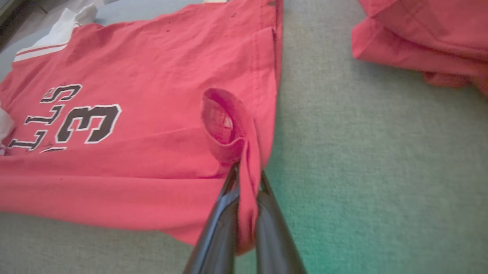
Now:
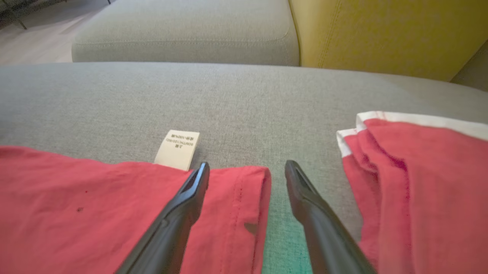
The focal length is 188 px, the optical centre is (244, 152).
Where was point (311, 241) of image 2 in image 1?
on the gripper
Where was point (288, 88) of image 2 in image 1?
out of view
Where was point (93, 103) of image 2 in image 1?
out of view
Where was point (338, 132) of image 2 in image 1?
out of view
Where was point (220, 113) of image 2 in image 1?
out of view
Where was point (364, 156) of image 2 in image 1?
out of view
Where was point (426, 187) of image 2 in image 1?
out of view
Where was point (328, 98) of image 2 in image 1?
out of view
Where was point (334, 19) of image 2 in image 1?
out of view
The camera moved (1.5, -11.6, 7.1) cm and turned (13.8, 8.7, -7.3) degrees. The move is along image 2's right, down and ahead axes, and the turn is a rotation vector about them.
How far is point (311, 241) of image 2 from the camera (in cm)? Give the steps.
Same point in image 1: it moves with the camera, so can't triangulate
Estimated depth ≈ 7.2 cm
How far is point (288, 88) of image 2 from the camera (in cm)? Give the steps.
Same point in image 1: out of view, so can't triangulate
Estimated depth ≈ 21.5 cm
